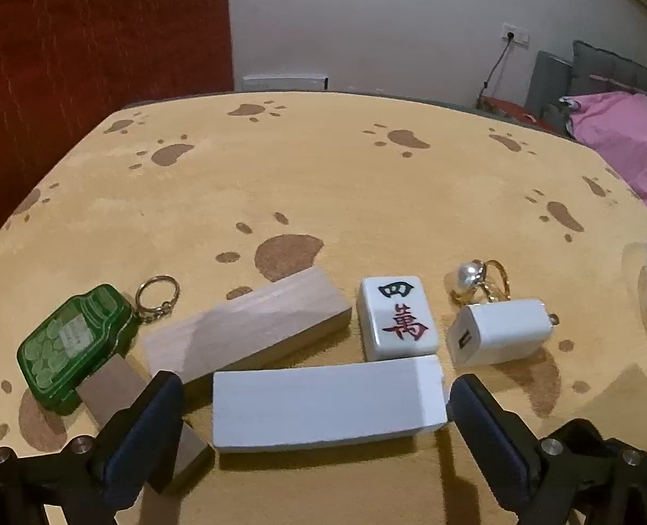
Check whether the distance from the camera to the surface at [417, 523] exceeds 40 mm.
Yes.
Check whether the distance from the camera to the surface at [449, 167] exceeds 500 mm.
No.
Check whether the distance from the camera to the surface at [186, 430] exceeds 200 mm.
No.
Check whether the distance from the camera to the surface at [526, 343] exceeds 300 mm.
No.
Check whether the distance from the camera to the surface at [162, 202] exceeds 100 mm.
Yes.
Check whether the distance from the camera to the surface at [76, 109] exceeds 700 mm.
No.
